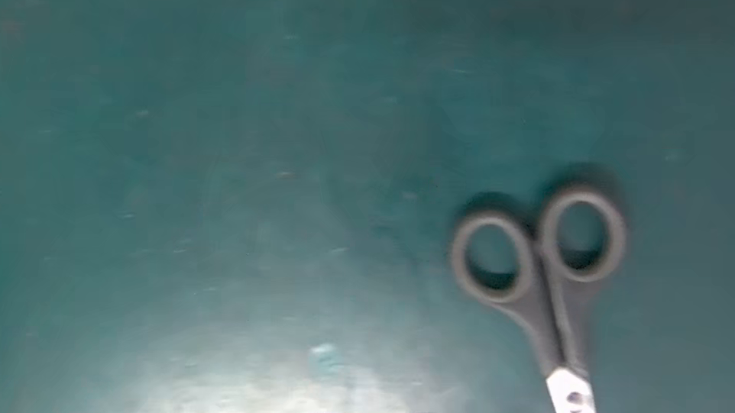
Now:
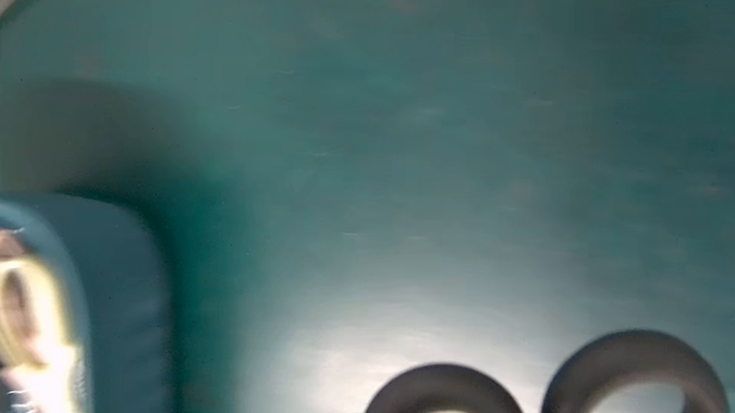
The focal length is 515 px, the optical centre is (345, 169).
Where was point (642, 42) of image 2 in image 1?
[214, 52]
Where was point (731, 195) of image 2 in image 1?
[295, 178]
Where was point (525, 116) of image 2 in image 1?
[130, 126]
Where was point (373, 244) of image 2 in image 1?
[6, 273]
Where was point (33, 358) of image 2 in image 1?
out of view
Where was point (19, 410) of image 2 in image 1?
out of view
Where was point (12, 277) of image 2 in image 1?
out of view
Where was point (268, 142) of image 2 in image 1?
out of view
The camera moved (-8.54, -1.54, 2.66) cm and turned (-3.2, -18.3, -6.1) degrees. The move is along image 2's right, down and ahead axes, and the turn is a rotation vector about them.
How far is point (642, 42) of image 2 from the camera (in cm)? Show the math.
Same point in image 1: (214, 52)
Lens distortion: small, but non-square pixels can throw off triangulation
Depth by eye ~ 18.3 cm
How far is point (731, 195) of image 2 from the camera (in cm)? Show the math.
Same point in image 1: (295, 178)
Lens distortion: small
With the camera's turn undone = (295, 178) rotated by (3.2, 18.3, 6.1) degrees = (462, 152)
Shift in x = 462 - 731 = -269 px
Pixels from centre = 462 - 345 = 117 px
Depth = (focal length * move right - pixels from centre * move ahead) / shift = (515 * (-8.54) - 117 * 2.66) / (-269) = (-4398.1 - 311.22) / (-269) = -4709.32 / (-269) = 17.5 cm
